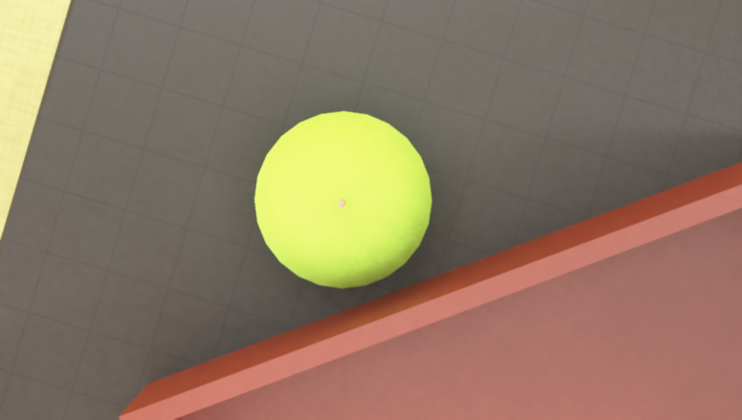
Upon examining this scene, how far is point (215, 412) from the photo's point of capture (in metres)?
0.636

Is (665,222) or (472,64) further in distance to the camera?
(472,64)

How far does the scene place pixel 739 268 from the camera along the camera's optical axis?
0.634 meters

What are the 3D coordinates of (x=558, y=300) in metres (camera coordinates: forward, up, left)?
(0.635, -0.033, -0.068)

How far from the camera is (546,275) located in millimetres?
562

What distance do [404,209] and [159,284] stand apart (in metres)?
0.106

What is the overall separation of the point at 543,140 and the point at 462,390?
0.314 ft

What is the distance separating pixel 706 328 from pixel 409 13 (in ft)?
0.517

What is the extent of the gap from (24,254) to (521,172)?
183 millimetres

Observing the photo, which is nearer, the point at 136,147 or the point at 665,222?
the point at 665,222

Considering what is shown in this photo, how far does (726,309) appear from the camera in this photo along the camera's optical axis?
0.635 metres

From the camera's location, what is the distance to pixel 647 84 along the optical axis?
0.634 meters

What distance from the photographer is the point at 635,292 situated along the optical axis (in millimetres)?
634

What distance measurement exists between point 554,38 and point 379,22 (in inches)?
2.51

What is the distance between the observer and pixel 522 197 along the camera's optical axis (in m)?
0.636

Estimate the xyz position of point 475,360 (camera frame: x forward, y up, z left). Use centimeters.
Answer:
(63.6, -5.5, -3.8)

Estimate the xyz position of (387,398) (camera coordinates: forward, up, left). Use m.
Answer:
(0.636, -0.069, -0.006)

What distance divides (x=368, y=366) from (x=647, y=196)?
119 mm

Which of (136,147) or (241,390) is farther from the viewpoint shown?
(136,147)

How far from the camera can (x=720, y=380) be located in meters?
0.636

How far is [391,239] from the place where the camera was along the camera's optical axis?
1.924 ft
